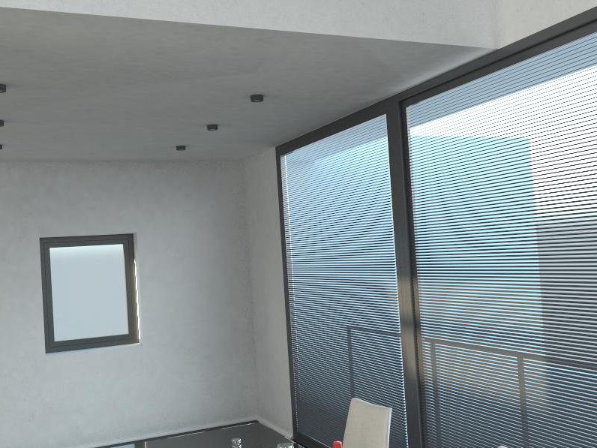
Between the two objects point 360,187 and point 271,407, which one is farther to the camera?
point 271,407

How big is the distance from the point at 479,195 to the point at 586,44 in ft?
3.16

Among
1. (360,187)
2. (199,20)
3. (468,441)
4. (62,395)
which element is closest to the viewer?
(199,20)

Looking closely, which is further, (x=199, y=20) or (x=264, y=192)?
(x=264, y=192)

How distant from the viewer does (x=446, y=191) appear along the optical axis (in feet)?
12.8

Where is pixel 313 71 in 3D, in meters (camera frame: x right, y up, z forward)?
(0.08, 0.84, 3.67)

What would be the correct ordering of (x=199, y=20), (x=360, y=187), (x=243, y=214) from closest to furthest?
(x=199, y=20), (x=360, y=187), (x=243, y=214)

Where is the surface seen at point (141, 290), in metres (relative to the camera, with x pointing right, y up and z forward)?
(-1.54, -0.65, 6.48)

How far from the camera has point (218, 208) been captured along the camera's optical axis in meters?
6.87

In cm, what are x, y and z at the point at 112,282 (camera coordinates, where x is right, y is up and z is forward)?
(-185, -58, 658)

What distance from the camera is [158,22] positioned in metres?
2.76

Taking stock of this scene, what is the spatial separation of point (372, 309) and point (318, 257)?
3.05 ft

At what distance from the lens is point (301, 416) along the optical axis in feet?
19.4

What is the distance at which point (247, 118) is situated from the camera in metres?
4.81

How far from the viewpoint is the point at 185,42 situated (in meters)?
3.03

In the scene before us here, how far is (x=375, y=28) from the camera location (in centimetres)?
317

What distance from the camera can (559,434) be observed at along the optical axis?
126 inches

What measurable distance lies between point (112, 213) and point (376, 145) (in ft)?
9.76

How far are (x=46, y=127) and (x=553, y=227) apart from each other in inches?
135

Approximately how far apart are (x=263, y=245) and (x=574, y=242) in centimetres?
385

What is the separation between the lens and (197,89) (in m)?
3.90

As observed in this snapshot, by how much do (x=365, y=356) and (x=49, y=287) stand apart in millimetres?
3258

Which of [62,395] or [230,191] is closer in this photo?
[62,395]
